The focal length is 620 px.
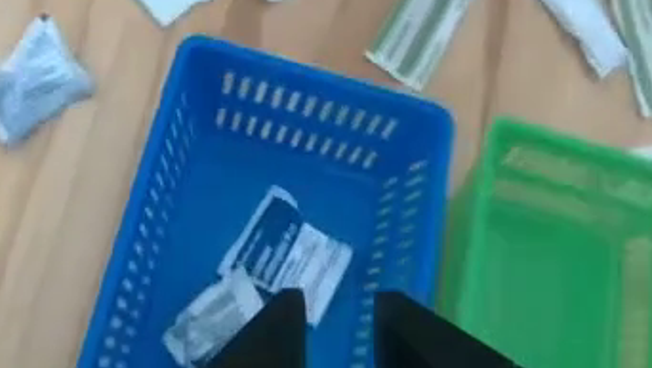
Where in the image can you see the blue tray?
(172,199)

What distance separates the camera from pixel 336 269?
0.882ft

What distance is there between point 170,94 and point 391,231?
0.108m

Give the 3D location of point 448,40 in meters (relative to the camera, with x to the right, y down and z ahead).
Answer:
(0.064, -0.075, 0.333)

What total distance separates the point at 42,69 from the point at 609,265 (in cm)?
28.4

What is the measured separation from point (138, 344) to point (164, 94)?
0.333 feet

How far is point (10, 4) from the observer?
0.927ft

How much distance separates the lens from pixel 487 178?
0.812ft

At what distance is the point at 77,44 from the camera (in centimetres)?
28.4

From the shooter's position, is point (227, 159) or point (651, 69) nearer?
point (227, 159)

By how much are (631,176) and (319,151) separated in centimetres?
13.5

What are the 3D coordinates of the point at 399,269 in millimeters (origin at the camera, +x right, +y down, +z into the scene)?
(29, 34, 247)

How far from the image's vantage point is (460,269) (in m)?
0.249

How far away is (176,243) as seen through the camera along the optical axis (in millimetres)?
263

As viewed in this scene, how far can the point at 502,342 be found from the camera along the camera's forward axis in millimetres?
287

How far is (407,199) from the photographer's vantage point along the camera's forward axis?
10.29 inches

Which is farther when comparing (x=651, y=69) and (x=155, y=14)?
(x=651, y=69)

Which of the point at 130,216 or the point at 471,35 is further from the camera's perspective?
the point at 471,35
